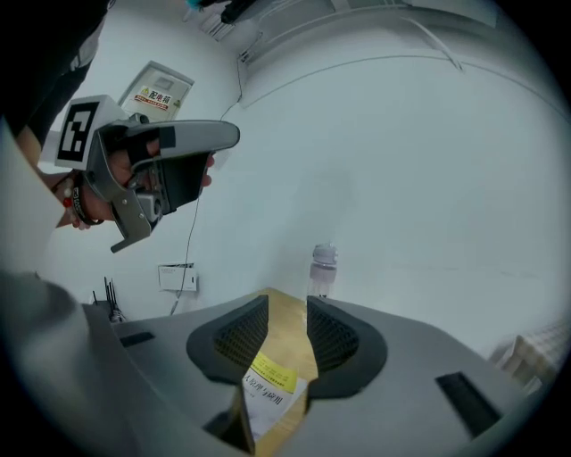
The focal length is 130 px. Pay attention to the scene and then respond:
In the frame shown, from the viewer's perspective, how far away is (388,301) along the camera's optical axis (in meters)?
0.383

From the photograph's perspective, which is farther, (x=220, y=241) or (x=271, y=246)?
(x=220, y=241)

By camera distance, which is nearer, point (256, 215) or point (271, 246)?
point (271, 246)

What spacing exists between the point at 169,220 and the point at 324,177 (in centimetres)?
109.4

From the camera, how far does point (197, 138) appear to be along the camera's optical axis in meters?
0.093

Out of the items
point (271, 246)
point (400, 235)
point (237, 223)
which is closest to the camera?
point (400, 235)

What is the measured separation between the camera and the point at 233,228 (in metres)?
0.858

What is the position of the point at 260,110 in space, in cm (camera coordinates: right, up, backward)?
(-20.6, 90.8, -83.9)

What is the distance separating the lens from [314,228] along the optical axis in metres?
0.571

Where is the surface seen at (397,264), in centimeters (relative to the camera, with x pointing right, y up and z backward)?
(38.2, -12.8, -38.6)

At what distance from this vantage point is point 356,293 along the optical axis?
1.476ft

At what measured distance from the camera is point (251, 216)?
78.1 cm

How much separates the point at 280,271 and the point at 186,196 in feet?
1.845

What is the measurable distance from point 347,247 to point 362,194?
0.700ft

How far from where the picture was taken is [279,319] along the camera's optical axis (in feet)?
1.383

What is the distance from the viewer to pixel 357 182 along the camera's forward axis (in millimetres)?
481

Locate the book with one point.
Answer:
[267,386]

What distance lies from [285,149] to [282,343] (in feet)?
2.753
